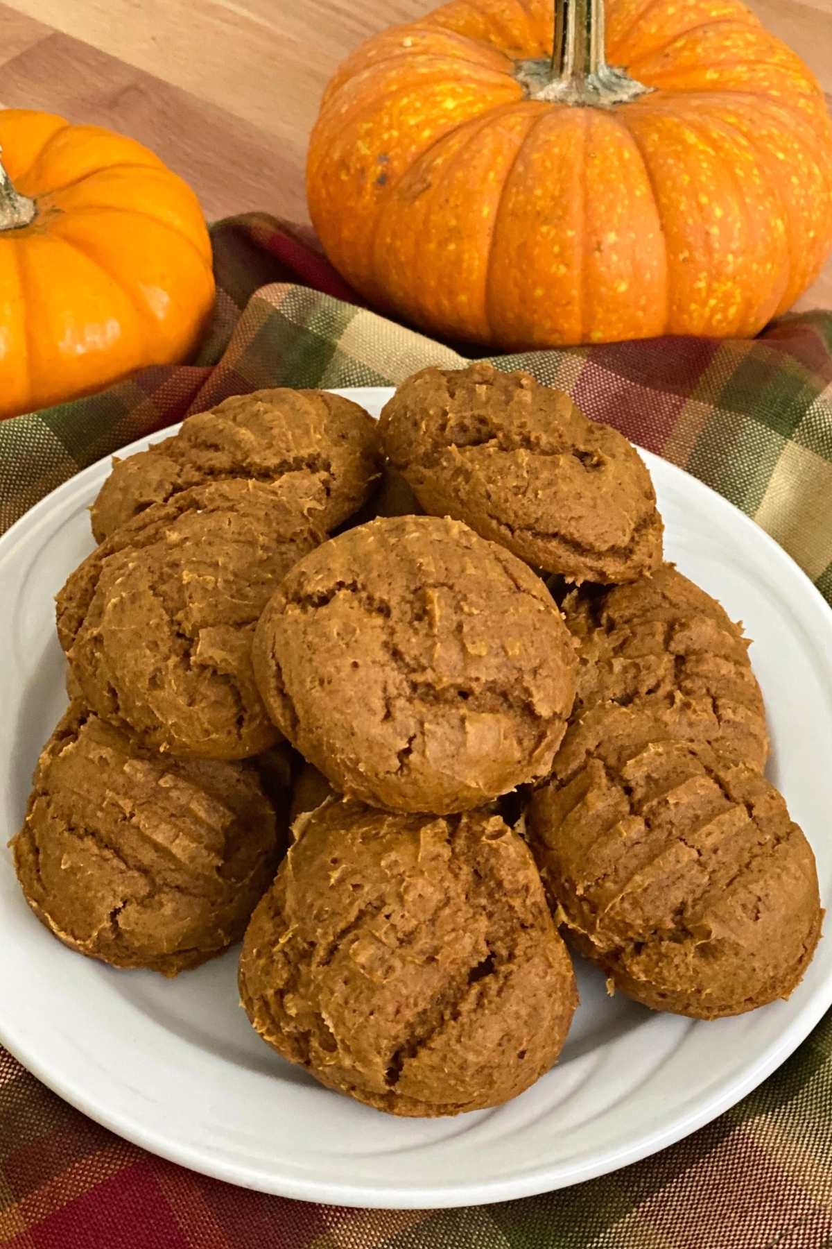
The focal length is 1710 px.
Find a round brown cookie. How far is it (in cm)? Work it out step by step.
Location: (410, 962)
Opposite edges: (270, 889), (561, 1039)
Apparent size = sqrt((561 - 270)^2 + (1039 - 889)^2) = 327 px
Real size: about 6.1 cm
Distance from the camera = focal length * real size / apparent size = 1710 * 6.1 / 327 = 31.9 cm
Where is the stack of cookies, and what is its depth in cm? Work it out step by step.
Location: (413, 740)
Opposite edges: (89, 558), (806, 964)
Apparent size = sqrt((806 - 89)^2 + (964 - 558)^2) = 824 px
Real size: about 16.0 cm
Distance from the camera = focal length * real size / apparent size = 1710 * 16.0 / 824 = 33.2 cm
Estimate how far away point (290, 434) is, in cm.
36.7
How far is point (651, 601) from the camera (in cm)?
36.6
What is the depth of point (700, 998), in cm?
32.7
